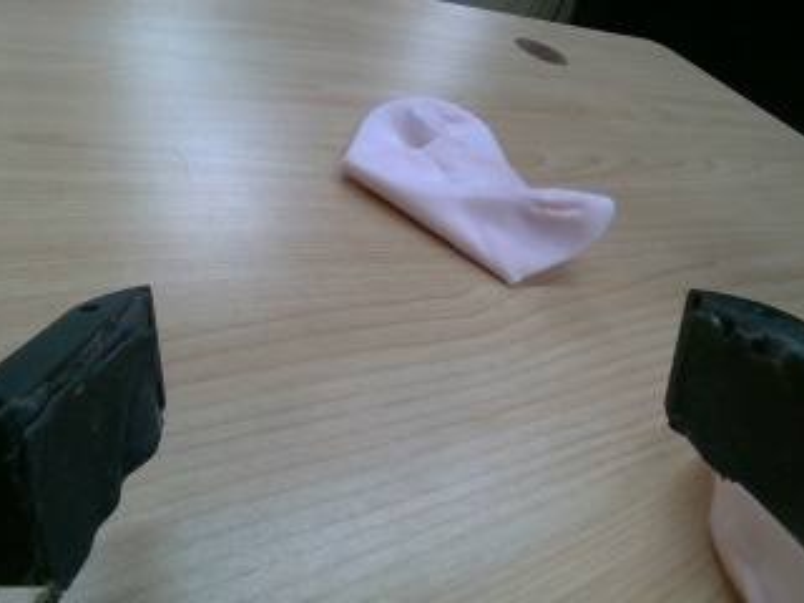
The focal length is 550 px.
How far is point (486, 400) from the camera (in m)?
0.169
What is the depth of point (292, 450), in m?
0.138
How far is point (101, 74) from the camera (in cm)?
24.0
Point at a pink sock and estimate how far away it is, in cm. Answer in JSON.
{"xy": [423, 157], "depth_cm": 24.6}
